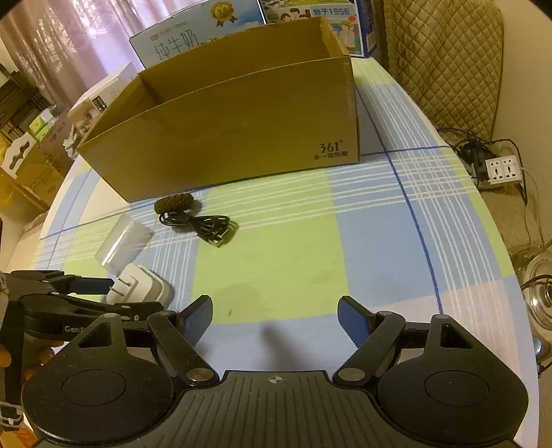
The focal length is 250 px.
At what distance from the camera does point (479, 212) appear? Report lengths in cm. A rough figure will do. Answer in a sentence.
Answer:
In this image, the depth of point (479, 212) is roughly 20 centimeters.
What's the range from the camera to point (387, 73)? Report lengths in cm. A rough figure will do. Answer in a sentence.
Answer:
The range from the camera to point (387, 73) is 36 centimeters.
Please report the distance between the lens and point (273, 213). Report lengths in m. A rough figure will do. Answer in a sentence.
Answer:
The camera sees point (273, 213) at a depth of 0.27 meters.
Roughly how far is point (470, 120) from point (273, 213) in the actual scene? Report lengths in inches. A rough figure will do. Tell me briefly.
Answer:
Straight-line distance, point (470, 120) to point (273, 213): 30 inches.
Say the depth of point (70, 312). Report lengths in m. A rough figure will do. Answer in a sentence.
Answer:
The distance between the lens and point (70, 312) is 0.13 meters.
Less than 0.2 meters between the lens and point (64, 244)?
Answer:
no
